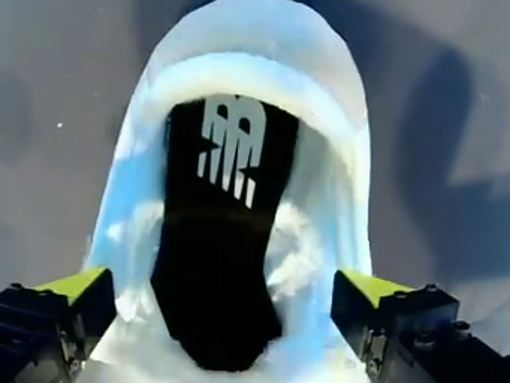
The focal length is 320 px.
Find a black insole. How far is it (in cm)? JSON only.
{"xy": [232, 141], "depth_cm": 14.1}
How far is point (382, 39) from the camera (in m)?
0.157
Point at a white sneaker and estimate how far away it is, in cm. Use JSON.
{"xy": [232, 216], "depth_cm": 14.9}
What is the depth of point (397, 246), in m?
0.192
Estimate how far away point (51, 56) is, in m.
0.179
